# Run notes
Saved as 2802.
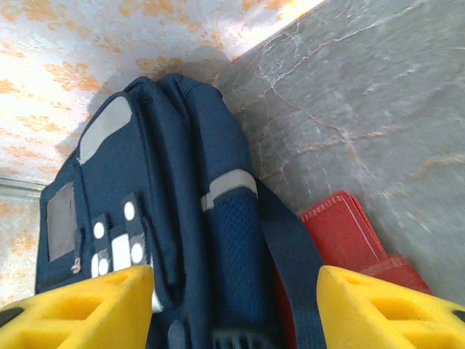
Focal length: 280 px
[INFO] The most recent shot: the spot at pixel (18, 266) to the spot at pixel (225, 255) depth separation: 471 mm
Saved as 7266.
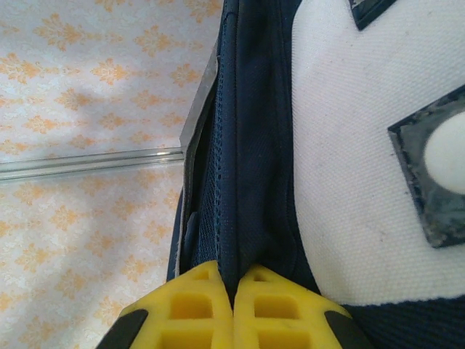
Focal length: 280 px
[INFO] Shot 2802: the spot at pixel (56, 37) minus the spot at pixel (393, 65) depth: 82 mm
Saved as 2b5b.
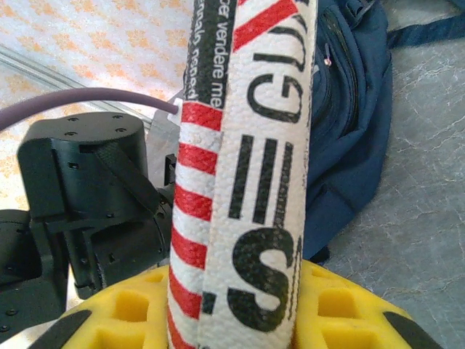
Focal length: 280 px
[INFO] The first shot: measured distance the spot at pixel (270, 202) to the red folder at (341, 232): 48 mm
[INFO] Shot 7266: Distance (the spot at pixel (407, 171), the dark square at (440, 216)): 12 mm
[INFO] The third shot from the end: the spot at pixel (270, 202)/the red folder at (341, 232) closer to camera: the red folder at (341, 232)
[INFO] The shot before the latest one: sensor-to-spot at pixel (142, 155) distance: 723 mm
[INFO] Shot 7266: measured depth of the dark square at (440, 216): 58 mm
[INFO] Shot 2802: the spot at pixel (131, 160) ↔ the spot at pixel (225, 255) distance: 122 mm
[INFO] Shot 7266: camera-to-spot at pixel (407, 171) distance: 65 mm
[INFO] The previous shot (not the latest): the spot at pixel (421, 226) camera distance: 61 mm
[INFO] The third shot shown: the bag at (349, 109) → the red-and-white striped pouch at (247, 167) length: 235 mm
